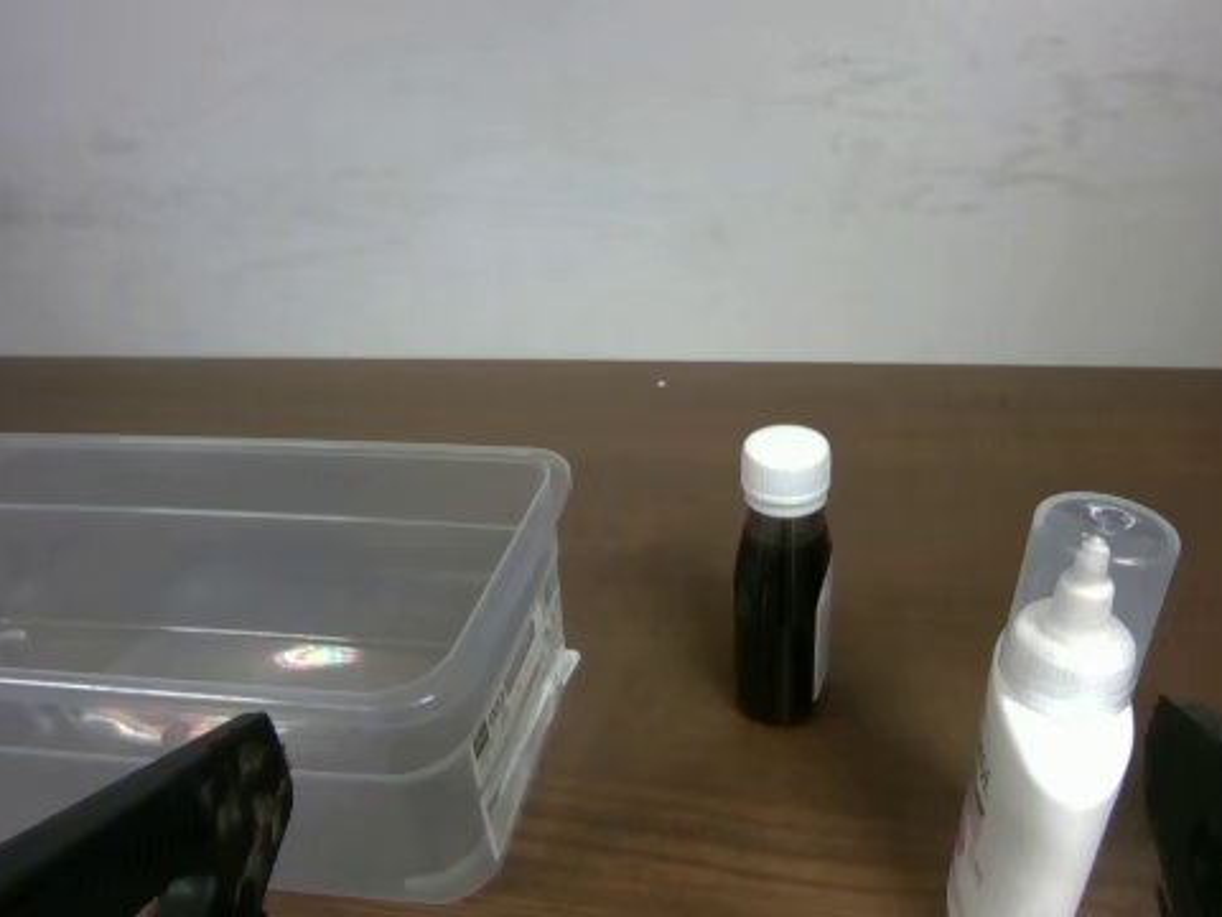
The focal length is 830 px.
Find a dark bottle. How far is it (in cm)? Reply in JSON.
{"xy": [782, 559], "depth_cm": 28.4}
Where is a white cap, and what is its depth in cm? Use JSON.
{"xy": [782, 449], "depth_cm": 27.7}
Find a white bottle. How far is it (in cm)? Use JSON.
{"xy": [1055, 747], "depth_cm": 18.2}
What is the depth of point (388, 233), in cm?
62.6
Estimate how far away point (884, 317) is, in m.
0.60
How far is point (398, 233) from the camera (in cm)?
62.5
